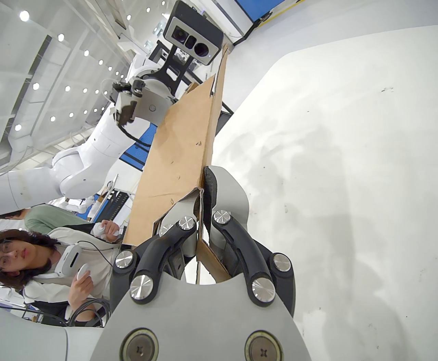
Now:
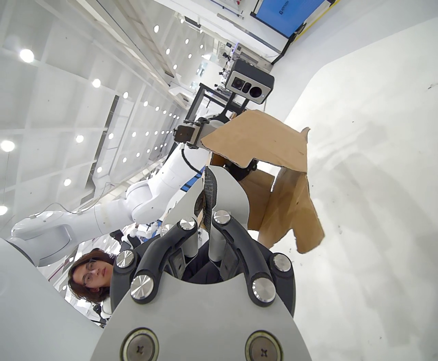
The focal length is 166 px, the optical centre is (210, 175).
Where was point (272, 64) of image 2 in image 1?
[234, 44]
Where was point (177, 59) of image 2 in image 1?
[133, 10]
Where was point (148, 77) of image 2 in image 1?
[93, 21]
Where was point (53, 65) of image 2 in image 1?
out of view
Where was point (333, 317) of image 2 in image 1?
hidden
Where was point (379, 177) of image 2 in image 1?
[322, 165]
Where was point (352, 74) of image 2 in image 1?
[313, 68]
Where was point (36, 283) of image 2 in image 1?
out of view
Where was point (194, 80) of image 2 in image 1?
[149, 39]
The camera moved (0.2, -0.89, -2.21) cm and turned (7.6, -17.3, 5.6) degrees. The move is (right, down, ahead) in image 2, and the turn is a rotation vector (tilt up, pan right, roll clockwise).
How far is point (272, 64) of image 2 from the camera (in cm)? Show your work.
In image 1: (234, 44)
Lens distortion: too large to triangulate
Depth ≈ 389.8 cm
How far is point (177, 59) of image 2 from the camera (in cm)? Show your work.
In image 1: (133, 10)
Lens distortion: too large to triangulate
Depth ≈ 507.5 cm
